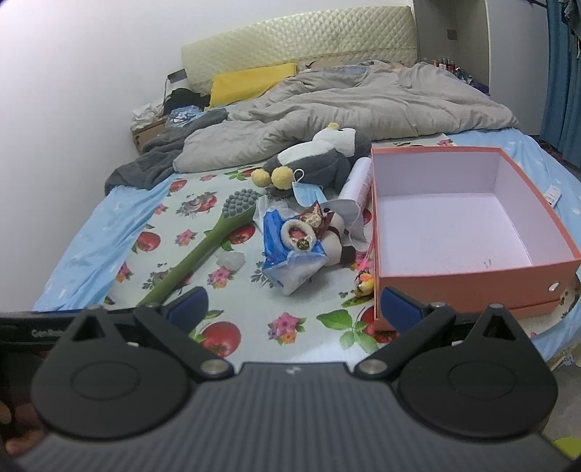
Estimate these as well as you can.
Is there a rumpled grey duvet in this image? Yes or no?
yes
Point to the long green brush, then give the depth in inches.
column 203, row 247, 21.8 inches
